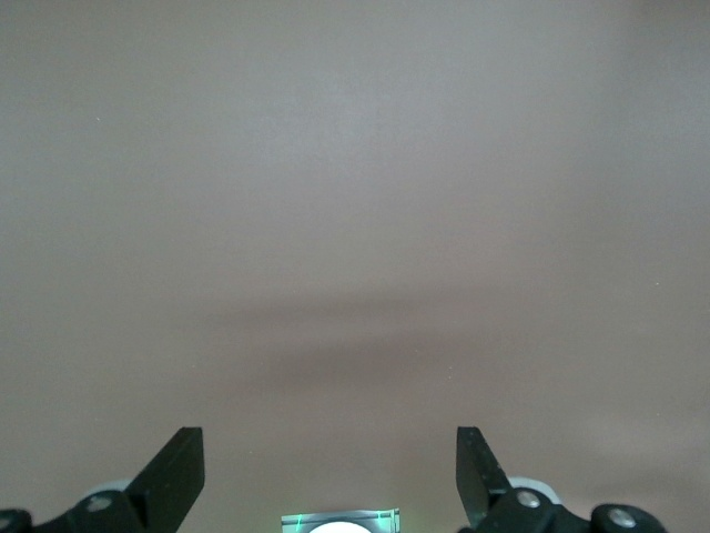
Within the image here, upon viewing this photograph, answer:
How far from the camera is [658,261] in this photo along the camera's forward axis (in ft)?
2.133

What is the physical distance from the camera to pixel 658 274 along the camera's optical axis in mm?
654

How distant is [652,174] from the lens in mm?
625

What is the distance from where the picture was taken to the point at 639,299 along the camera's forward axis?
66.0cm

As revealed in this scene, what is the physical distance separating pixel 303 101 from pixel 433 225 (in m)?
0.252

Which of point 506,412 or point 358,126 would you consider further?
point 506,412

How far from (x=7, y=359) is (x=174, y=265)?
29.4cm

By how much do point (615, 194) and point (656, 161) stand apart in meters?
0.074

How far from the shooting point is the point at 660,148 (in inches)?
24.36

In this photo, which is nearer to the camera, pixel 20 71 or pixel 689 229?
pixel 20 71

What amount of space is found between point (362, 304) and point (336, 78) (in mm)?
321

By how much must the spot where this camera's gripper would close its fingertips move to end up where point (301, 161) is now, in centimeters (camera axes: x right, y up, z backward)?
(-7.0, 21.6, -43.9)

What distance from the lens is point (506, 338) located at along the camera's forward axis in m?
0.663

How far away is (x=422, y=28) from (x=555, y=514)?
61.4 centimetres

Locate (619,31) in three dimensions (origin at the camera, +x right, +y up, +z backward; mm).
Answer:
(360, 330, -587)

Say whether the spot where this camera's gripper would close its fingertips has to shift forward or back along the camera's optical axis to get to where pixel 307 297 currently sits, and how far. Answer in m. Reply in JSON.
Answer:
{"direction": "forward", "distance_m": 0.475}

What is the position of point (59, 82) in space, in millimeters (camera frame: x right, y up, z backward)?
(-401, 253, -572)

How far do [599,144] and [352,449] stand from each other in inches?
23.35

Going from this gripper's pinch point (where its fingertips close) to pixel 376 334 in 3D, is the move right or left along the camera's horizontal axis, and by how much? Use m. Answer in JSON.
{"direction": "right", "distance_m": 0.038}

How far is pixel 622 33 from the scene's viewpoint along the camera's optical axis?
588 mm

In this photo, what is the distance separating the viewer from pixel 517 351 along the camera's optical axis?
668mm

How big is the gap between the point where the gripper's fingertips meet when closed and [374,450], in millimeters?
573

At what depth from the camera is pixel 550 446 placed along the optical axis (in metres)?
0.701

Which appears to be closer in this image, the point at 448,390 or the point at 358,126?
the point at 358,126

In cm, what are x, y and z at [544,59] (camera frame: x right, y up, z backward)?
(25.7, 29.3, -59.0)
